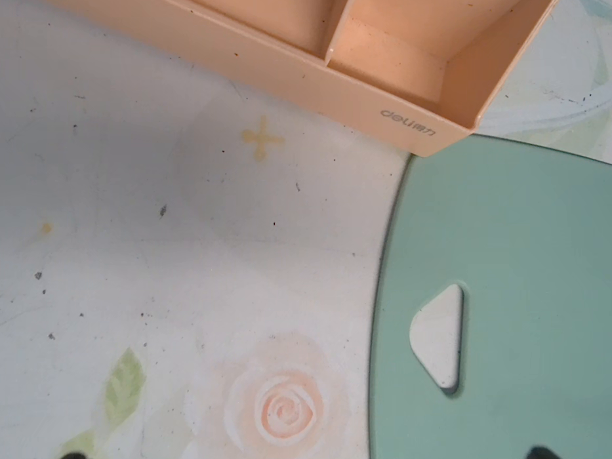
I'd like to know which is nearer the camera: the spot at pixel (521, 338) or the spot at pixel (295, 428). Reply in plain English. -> Checking the spot at pixel (521, 338) against the spot at pixel (295, 428), the one with less depth is the spot at pixel (295, 428).
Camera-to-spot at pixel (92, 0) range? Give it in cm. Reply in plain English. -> The z-distance from the camera to the spot at pixel (92, 0) is 19.7 centimetres.
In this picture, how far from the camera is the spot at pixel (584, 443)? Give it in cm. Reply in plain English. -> From the lens, the spot at pixel (584, 443) is about 27.7 centimetres away.
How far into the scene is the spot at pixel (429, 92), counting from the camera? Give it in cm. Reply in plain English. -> From where the picture was taken, the spot at pixel (429, 92) is about 26.0 centimetres away.
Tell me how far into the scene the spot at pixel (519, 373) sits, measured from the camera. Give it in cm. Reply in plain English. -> The z-distance from the camera to the spot at pixel (519, 373) is 26.9 centimetres.
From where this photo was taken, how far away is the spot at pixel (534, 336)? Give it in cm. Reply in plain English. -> From the viewpoint of this photo, the spot at pixel (534, 336) is 27.5 centimetres away.
